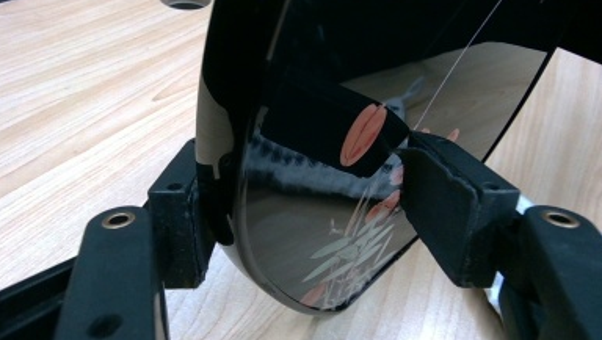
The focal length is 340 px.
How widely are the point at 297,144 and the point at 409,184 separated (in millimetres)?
49

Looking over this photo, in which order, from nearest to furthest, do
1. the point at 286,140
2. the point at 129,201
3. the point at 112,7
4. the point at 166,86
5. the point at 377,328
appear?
the point at 286,140 → the point at 377,328 → the point at 129,201 → the point at 166,86 → the point at 112,7

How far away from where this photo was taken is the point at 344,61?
64 millimetres

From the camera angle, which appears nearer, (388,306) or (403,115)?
(403,115)

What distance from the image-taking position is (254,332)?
0.504ft

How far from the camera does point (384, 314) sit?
169mm

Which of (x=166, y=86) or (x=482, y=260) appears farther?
(x=166, y=86)

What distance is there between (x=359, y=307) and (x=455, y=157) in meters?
0.109

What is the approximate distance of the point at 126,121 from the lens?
0.723 feet

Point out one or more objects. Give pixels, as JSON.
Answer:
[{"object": "plate", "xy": [398, 49]}]

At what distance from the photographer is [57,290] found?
6.3 cm

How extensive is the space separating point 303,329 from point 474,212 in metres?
0.112

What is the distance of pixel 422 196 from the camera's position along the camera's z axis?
96mm

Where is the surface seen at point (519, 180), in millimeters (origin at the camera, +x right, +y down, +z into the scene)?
(155, 8, 244)

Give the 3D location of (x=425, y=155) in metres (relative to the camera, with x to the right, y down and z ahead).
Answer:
(0.033, -0.004, 0.091)

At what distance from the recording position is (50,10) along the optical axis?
0.286 m

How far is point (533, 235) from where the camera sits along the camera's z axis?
0.066 meters
